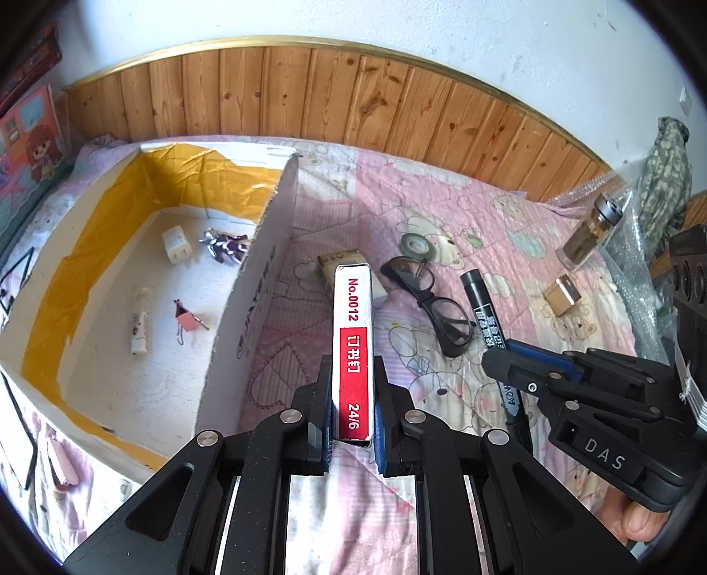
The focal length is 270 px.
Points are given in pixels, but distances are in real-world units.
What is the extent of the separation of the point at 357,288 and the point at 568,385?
109 mm

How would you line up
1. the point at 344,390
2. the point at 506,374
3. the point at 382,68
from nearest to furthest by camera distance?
1. the point at 344,390
2. the point at 506,374
3. the point at 382,68

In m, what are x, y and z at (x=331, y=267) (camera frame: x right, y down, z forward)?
(-0.020, -0.027, 0.294)

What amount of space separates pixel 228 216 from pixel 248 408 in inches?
9.68

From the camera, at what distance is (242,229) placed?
1.093 ft

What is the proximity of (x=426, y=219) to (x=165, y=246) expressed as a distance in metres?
0.382

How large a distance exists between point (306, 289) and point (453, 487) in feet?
0.874

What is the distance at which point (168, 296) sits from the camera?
10.26 inches

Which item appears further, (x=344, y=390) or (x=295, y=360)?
(x=295, y=360)

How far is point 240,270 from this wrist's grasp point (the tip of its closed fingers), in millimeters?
83

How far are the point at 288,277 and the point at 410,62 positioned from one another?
45.3cm

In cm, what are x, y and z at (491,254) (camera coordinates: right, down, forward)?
(23.3, -6.3, 40.6)

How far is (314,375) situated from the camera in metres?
0.248

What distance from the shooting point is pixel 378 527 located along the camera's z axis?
0.172 meters

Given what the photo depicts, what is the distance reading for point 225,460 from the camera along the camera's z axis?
6.3 cm

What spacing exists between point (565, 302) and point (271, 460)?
46.2 centimetres

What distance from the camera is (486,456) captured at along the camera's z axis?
6.0 cm

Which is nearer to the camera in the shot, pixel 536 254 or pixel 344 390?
pixel 344 390

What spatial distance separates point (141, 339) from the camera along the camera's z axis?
22.0cm

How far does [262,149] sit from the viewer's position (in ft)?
0.821

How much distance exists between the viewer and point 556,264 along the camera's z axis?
44.7 cm

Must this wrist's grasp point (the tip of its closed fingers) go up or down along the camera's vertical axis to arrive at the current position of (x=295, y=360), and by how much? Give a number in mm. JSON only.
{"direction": "down", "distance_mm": 30}

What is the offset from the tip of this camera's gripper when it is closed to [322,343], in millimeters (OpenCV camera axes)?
(-27, 16, 137)

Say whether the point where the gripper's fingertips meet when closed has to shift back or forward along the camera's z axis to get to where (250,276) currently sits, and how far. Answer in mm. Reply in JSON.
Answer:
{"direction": "forward", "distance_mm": 43}

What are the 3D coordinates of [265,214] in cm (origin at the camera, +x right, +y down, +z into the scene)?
(-6.0, -5.6, 18.2)

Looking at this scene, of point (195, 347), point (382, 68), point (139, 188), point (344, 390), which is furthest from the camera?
point (382, 68)

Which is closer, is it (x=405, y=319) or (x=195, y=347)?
(x=195, y=347)
